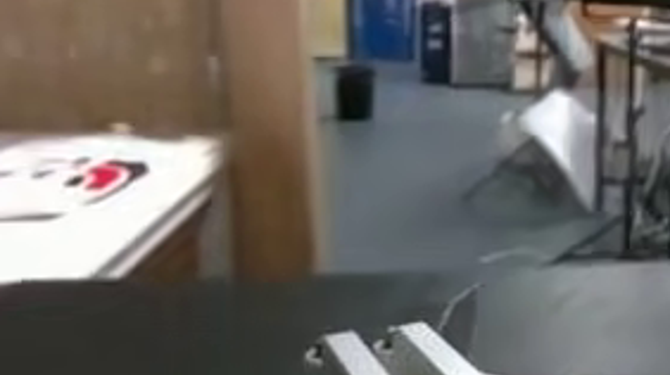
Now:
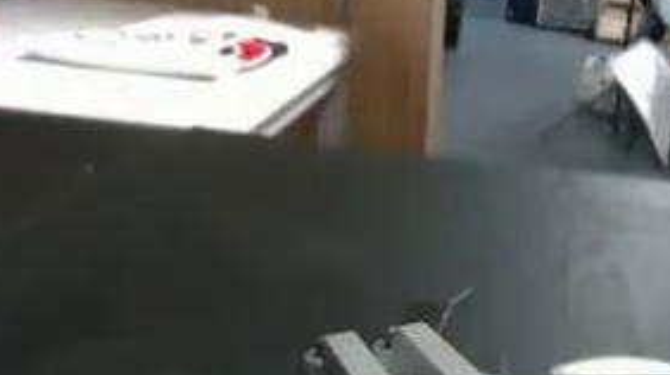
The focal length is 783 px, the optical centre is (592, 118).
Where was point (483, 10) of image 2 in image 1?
[397, 75]
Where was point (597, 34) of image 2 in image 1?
[513, 86]
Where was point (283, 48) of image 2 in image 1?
[143, 168]
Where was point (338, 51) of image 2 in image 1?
[209, 160]
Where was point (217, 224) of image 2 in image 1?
out of view
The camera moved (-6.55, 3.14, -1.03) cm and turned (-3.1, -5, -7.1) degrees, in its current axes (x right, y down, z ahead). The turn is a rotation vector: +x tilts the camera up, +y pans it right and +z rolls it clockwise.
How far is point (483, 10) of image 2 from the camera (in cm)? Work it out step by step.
Match in image 1: (397, 75)
Lens distortion: small
Without the rotation = (397, 75) rotated by (3.1, 5, 7.1) degrees = (477, 14)
Parallax in x = 477 − 483 = -6 px, too small to triangulate
Depth ≈ 695.4 cm
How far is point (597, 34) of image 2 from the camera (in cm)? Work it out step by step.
Match in image 1: (513, 86)
Lens distortion: small
Without the rotation = (513, 86) rotated by (3.1, 5, 7.1) degrees = (588, 38)
Parallax in x = 588 − 597 = -9 px, too small to triangulate
Depth ≈ 635.9 cm
